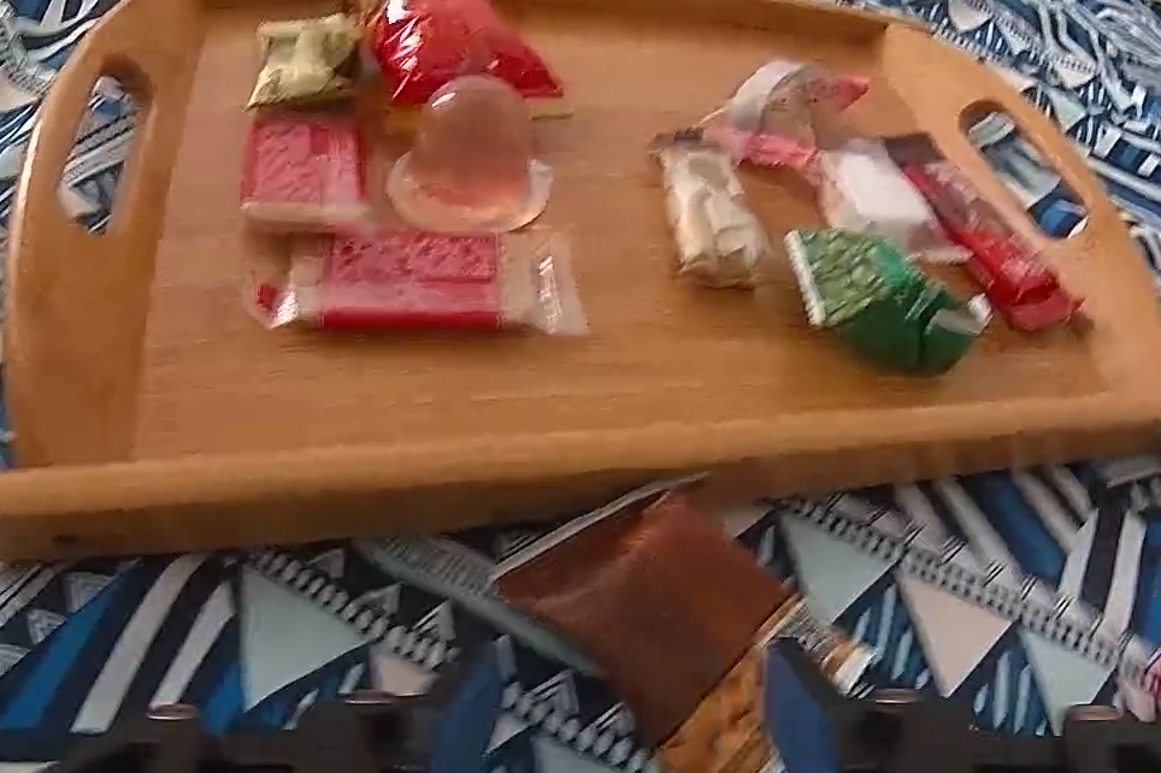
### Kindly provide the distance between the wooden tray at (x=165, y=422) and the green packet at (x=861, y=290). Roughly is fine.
19 centimetres

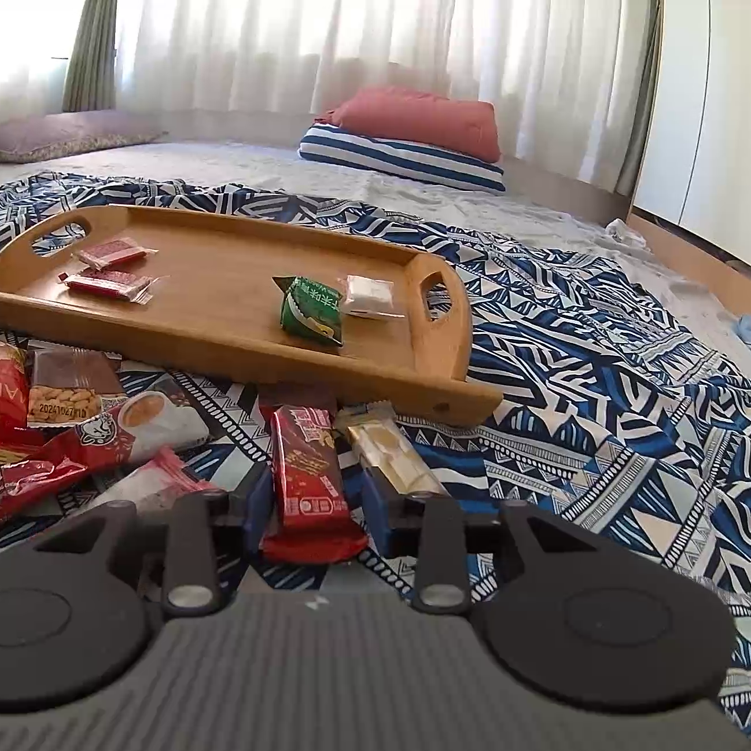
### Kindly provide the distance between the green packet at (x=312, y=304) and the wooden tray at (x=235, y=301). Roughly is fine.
6 centimetres

